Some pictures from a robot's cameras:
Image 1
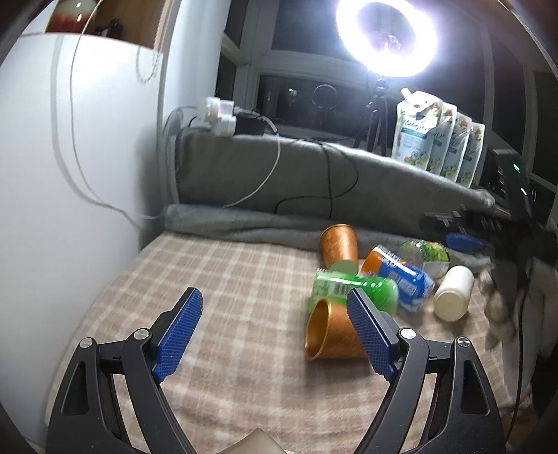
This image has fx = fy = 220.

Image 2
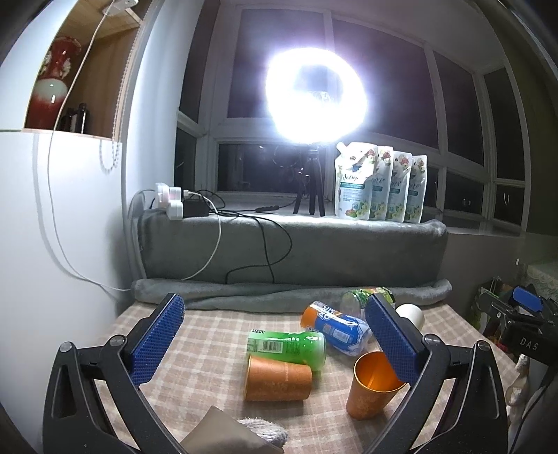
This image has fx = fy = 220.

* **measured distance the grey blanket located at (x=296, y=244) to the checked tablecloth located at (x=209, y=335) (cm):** 26.1
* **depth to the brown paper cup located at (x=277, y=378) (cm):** 21.8
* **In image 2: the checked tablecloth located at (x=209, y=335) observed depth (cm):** 35.7
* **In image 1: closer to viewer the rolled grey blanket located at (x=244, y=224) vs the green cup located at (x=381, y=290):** green cup
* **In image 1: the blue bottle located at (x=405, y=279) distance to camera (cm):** 28.0
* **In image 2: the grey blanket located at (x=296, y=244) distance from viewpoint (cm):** 46.4
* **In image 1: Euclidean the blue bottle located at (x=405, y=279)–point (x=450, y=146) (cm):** 45.6
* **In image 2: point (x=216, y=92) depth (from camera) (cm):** 102.8
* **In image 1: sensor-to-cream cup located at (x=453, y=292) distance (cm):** 24.1
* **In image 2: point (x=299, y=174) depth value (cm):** 51.3
